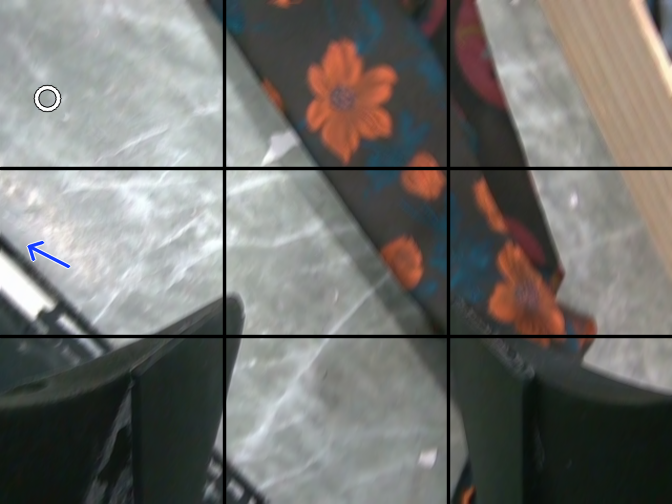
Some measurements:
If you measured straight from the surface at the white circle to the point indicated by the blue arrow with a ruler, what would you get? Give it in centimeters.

About 6.1 cm, straight-line.

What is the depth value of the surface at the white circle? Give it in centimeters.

The surface at the white circle sits about 18.9 cm away.

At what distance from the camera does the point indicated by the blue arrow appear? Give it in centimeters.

Roughly 19.3 cm.

